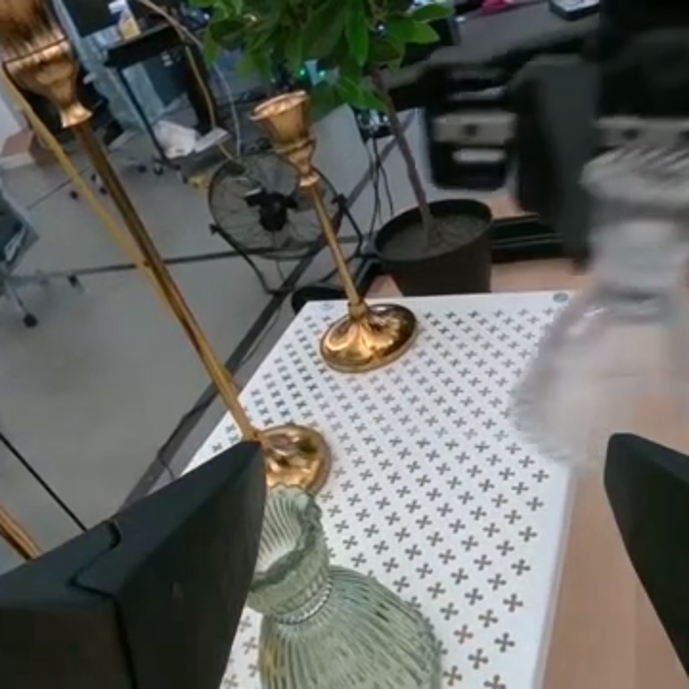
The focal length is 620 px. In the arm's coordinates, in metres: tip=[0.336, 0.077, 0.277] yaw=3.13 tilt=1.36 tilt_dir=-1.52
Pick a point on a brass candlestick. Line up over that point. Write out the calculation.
Brass candlestick: pixel (366, 341)
Going straight down, the gripper lands: below the image
Gap right in the image ≈ -0.052 m
Gap up in the image ≈ 0.251 m
Image right, in the arm's axes = (cos(yaw), sin(yaw)) = (cos(3.13), sin(3.13)) = (-1.000, 0.012)
Image up, in the arm's axes = (-sin(yaw), cos(yaw)) = (-0.012, -1.000)
Move = gap right · image right + gap up · image up = -0.052 · (-1.000, 0.012) + 0.251 · (-0.012, -1.000) = (0.049, -0.252) m
Target = tip + move = (0.336, 0.077) + (0.049, -0.252) = (0.385, -0.175) m
Length of the move = √(0.049² + (-0.252)²) = 0.257 m
Lined up before the move (within 0.02 m)? 0.257 ≥ 0.02, so no
